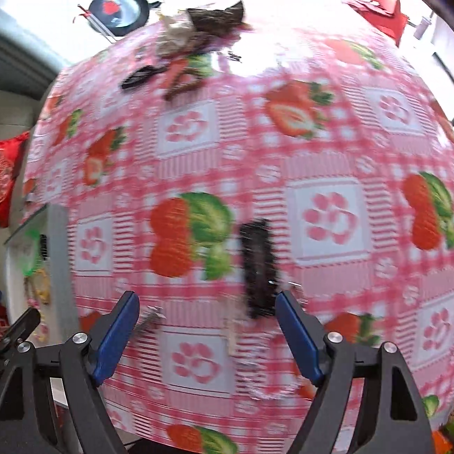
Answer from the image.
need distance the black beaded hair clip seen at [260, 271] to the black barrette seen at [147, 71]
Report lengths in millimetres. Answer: 332 mm.
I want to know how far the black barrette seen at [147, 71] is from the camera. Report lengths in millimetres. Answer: 255 mm.
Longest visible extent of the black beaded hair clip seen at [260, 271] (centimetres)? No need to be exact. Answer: 8 cm.
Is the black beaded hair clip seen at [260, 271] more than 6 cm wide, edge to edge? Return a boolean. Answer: False
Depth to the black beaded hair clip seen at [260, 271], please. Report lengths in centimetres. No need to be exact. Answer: 17 cm.
